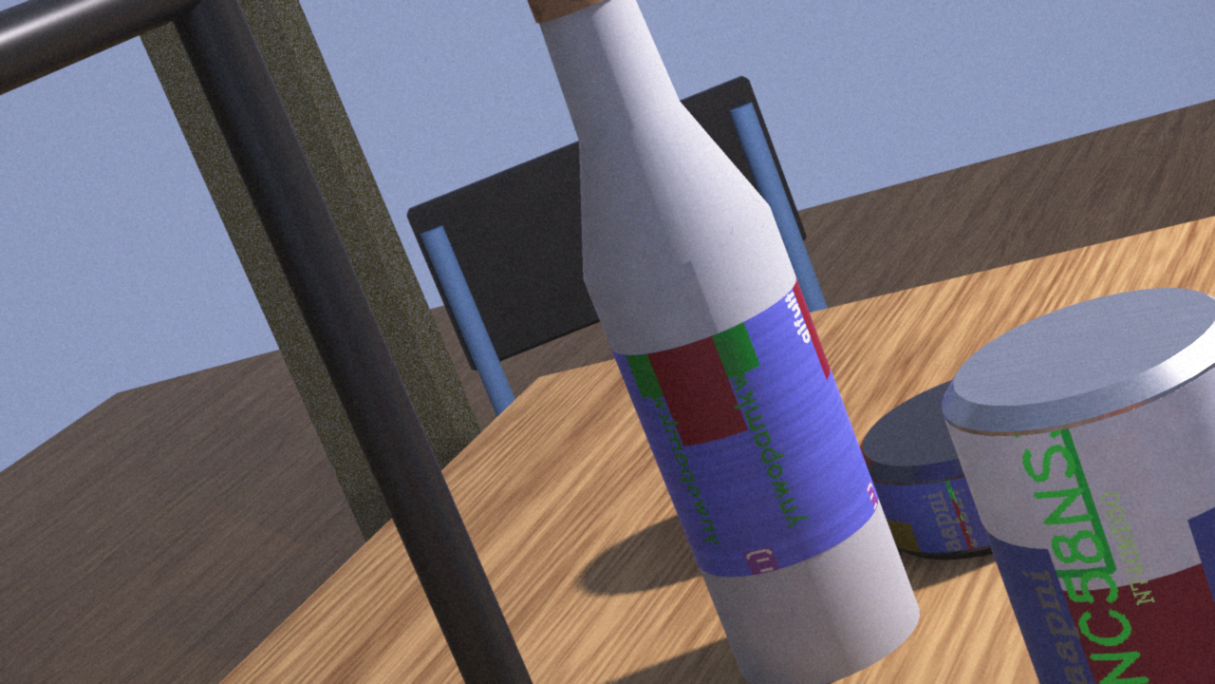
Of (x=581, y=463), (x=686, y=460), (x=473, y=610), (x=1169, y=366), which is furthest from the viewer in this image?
(x=581, y=463)

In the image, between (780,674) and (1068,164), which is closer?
(780,674)

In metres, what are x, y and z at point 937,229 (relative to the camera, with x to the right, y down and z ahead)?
(0.779, -0.266, 4.647)

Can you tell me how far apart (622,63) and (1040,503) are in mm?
210

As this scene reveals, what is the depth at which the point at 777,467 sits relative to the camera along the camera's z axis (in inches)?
22.80

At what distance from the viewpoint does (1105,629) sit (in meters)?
0.412

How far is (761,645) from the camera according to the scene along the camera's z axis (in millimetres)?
601

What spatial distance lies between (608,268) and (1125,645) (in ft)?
0.695

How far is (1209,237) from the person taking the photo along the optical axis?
2.806 ft

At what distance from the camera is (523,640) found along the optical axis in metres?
0.719

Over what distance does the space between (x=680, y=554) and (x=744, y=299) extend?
19.6 cm

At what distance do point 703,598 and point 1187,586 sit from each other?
1.000 feet

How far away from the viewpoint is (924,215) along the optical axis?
4816 mm

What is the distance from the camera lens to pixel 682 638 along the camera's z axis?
2.192 ft

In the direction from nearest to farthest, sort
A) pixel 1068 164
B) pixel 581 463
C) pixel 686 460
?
pixel 686 460
pixel 581 463
pixel 1068 164

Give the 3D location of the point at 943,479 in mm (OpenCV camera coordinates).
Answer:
(107, 44, 630)

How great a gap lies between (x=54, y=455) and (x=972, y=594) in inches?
225.32

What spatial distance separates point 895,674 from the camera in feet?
1.921

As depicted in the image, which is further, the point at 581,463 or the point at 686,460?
the point at 581,463

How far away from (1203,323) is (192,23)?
0.808 feet

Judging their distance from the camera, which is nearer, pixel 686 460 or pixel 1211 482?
pixel 1211 482

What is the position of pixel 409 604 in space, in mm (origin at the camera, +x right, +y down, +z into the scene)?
(-81, 107, 801)

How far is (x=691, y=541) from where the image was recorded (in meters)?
0.606
